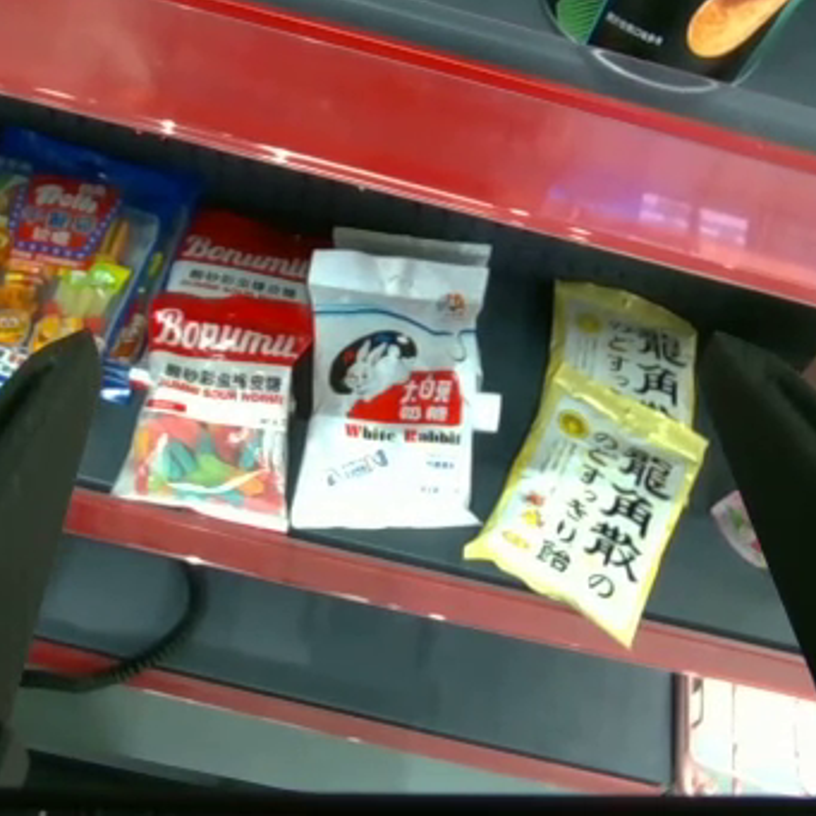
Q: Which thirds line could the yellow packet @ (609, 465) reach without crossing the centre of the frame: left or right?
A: right
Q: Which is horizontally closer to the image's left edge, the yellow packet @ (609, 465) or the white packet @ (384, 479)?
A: the white packet
